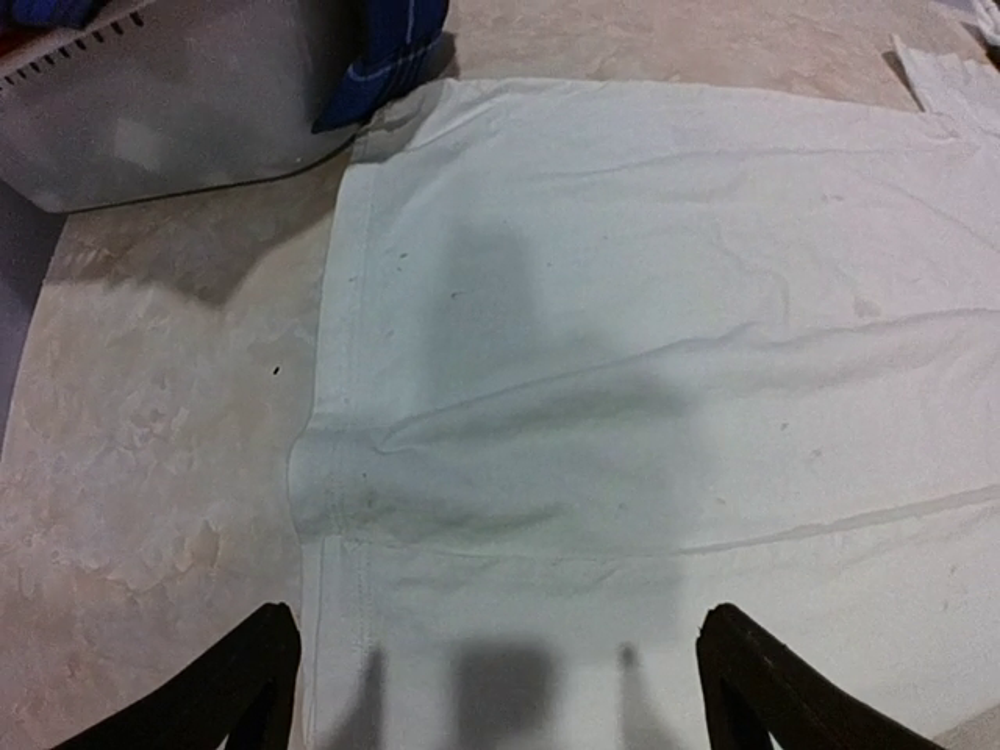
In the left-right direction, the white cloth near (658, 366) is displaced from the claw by 6.8 centimeters right.
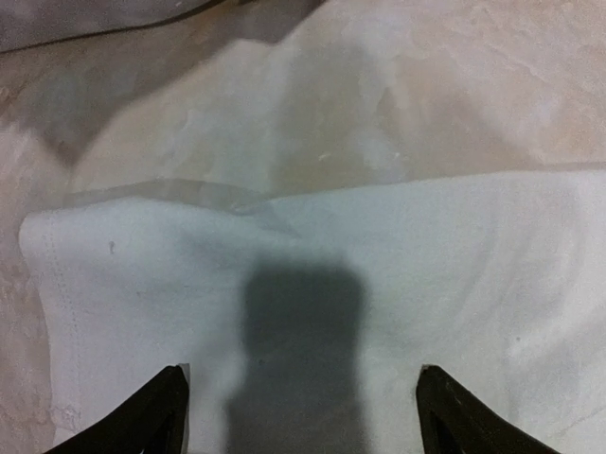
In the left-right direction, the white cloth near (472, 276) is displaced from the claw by 6.0 centimeters right.
